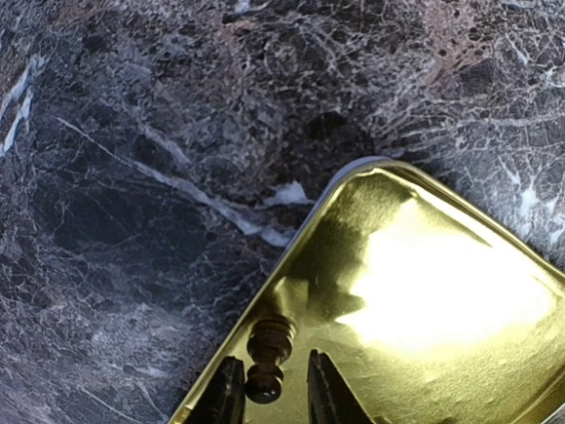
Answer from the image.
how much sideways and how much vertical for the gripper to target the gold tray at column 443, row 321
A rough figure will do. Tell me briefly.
Shift it 6 cm to the right and 0 cm up.
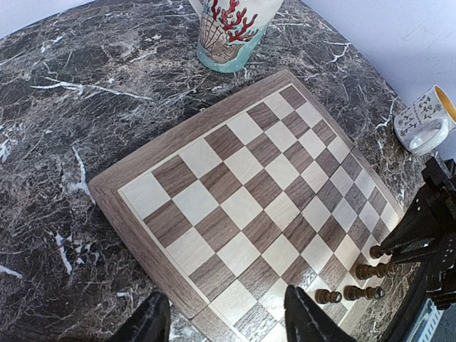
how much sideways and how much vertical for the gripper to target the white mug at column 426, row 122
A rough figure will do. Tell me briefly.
Shift it 35 cm to the right and 4 cm up.
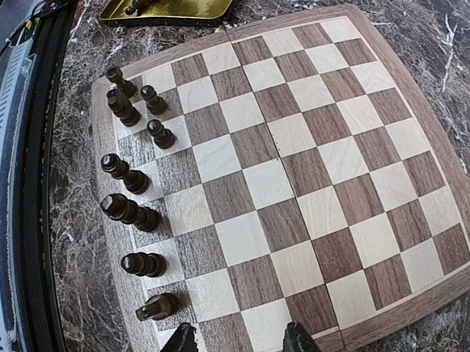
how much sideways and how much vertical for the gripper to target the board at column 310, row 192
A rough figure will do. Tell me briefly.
Shift it 5 cm to the right and 1 cm up.
